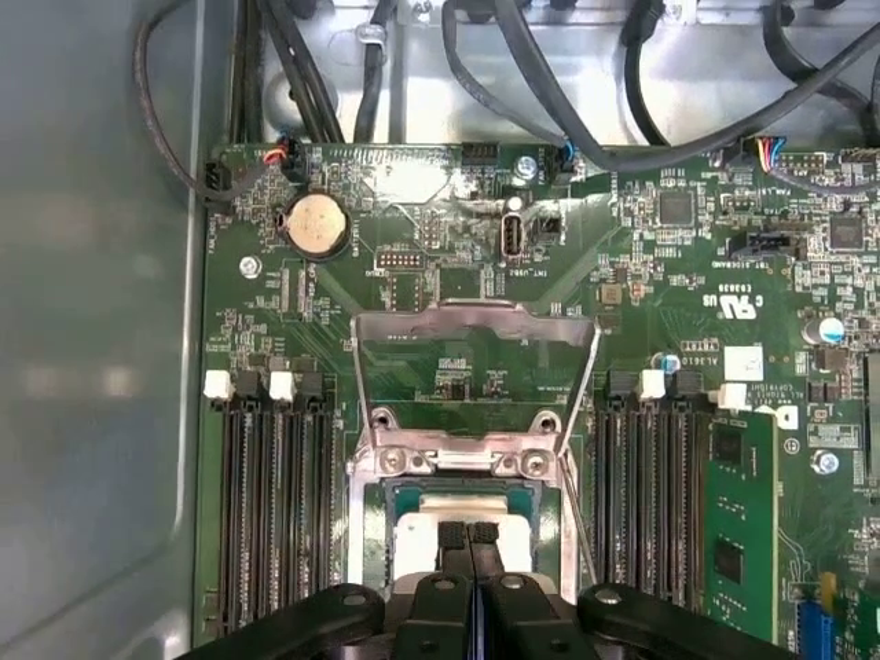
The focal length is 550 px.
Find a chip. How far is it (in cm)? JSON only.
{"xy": [677, 202], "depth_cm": 18.6}
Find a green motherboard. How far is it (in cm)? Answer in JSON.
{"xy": [725, 464], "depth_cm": 16.5}
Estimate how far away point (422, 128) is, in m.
0.204
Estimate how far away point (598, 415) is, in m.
0.181
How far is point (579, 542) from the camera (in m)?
0.179
